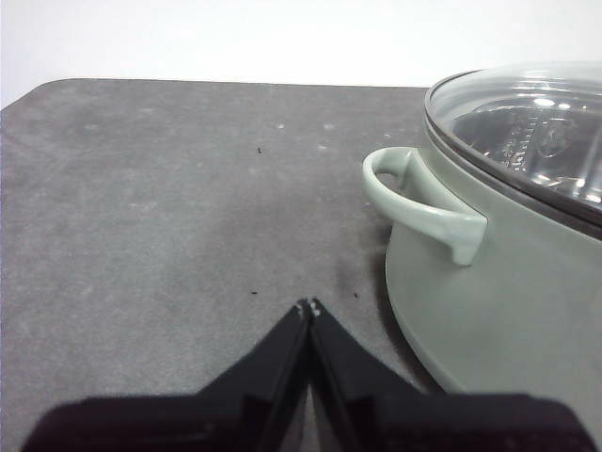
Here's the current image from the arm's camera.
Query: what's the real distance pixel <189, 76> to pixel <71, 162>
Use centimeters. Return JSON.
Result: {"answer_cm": 32.6}
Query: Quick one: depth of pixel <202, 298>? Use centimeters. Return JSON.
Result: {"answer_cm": 29.7}
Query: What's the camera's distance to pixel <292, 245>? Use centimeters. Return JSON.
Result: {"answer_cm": 35.3}
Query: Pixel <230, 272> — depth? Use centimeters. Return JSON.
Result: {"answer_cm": 32.1}
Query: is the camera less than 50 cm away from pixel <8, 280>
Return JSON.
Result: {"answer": true}
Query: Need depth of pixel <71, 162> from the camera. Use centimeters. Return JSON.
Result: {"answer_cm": 45.3}
